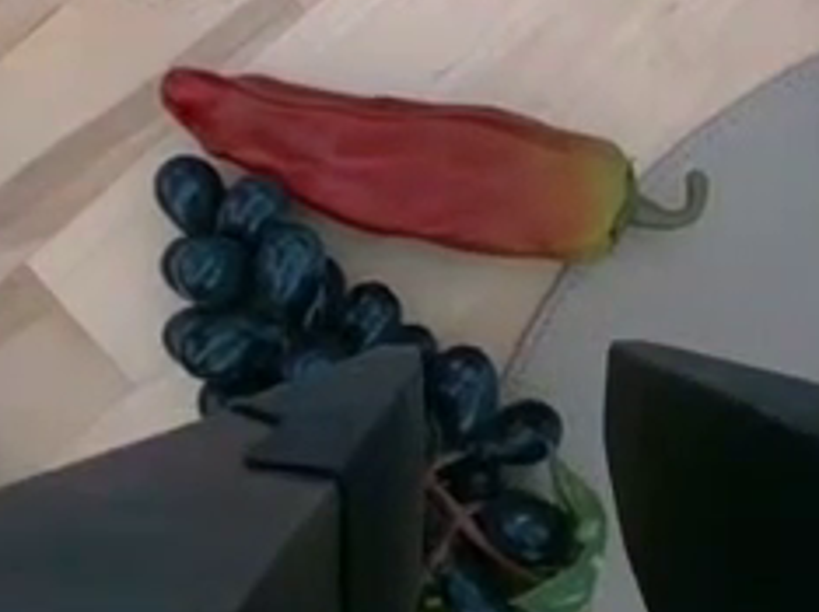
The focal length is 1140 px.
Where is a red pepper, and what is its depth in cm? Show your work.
Pixel: (463, 176)
Edge pixels: (189, 131), (697, 216)
Size in the image = √((697 - 189)² + (216 - 131)²) = 515 px
Actual size ≈ 14.3 cm
Depth = focal length × actual size / size in the image = 1140 × 14.3 / 515 = 31.7 cm
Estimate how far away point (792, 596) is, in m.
0.07
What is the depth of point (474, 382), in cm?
28.4
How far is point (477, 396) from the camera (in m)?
0.28
